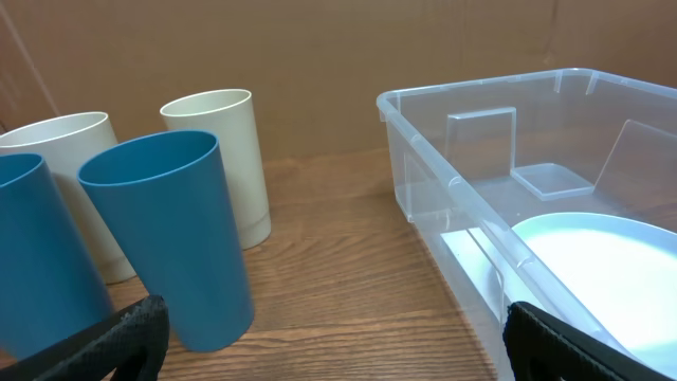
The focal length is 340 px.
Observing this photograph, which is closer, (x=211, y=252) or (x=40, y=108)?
(x=211, y=252)

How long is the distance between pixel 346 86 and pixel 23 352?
1.618 feet

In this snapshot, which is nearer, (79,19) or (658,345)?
(658,345)

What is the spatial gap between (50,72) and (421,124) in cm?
56.3

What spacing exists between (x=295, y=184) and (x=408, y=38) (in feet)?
0.944

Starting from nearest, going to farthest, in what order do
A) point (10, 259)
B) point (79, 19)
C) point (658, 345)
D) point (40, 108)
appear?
point (10, 259) < point (658, 345) < point (79, 19) < point (40, 108)

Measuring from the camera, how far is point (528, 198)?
0.426 meters

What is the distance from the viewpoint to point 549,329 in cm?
7.6

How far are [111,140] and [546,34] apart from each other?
62.5cm

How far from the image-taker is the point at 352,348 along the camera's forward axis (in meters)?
0.273

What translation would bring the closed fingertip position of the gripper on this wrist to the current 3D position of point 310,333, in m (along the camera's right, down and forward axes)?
(-0.024, 0.086, 0.194)

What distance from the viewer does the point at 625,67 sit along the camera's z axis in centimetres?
57.8

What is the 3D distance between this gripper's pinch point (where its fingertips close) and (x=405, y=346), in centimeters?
20.3

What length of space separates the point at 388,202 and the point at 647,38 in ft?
1.715

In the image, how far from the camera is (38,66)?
0.515 meters

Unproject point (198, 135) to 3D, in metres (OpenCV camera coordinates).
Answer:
(-0.110, -0.043, 0.264)

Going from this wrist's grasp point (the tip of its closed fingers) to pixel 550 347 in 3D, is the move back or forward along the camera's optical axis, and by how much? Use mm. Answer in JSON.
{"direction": "back", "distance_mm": 20}

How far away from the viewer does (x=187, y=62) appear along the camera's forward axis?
52.9cm

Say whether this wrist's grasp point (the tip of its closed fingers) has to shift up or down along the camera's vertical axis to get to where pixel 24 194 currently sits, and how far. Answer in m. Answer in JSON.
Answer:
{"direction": "up", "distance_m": 0.032}

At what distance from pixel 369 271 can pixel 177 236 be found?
0.630 ft

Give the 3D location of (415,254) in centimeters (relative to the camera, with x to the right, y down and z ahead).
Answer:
(7.9, 6.6, 36.2)

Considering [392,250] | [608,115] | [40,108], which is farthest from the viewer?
[40,108]

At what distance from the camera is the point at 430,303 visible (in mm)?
304

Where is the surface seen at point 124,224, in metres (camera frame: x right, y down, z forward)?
(-0.135, 0.021, 0.214)

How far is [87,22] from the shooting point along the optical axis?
1.611 ft

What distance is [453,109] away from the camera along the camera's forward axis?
0.432 m

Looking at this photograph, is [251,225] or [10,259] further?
[251,225]
